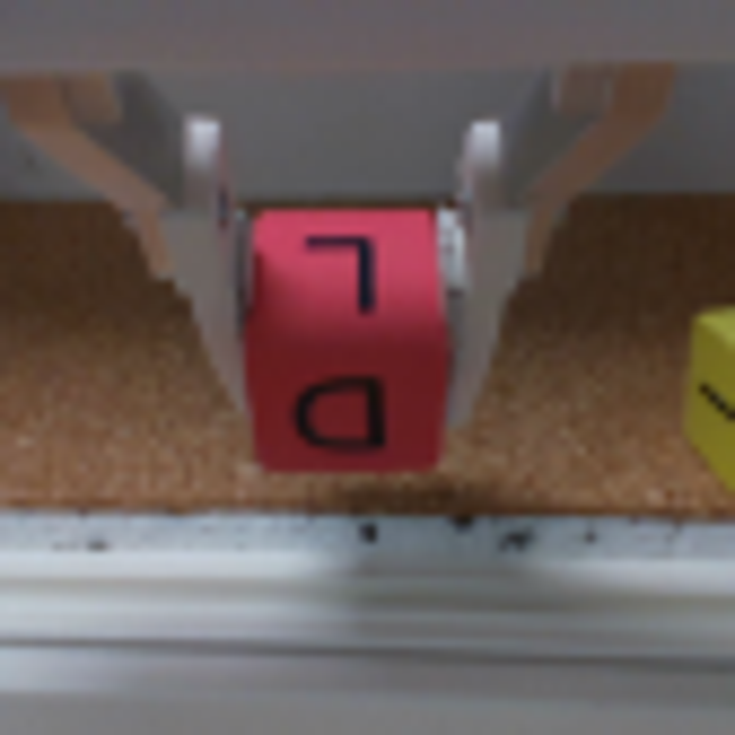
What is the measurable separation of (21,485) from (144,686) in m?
0.07

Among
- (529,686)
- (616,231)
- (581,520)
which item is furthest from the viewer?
(616,231)

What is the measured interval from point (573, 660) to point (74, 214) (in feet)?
1.23

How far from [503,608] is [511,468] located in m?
0.04

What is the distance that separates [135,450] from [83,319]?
111mm

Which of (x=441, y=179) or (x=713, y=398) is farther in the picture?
(x=441, y=179)

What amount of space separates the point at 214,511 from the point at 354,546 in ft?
0.11

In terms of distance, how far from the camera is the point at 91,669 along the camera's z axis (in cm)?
18.8

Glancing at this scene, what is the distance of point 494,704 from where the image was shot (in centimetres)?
17.6

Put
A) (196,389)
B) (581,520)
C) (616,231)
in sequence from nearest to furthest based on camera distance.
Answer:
(581,520) → (196,389) → (616,231)

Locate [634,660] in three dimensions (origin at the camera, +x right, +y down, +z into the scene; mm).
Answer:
(51, 58, 185)

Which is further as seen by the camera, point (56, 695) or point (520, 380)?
point (520, 380)

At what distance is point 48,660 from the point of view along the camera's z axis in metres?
0.19

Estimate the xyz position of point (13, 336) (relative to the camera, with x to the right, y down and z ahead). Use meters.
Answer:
(-0.127, -0.011, 0.323)

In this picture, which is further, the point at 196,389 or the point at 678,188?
the point at 678,188

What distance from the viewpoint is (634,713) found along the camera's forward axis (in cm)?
17.4

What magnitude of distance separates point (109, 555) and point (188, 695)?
0.180 feet

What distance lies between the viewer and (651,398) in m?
0.27

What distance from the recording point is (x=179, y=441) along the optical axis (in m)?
0.25

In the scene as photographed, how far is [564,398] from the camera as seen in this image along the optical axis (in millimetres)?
268

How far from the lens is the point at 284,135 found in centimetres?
50.0

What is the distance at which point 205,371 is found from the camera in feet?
0.95

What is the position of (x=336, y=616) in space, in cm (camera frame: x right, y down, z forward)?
(-0.9, 5.4, 19.9)
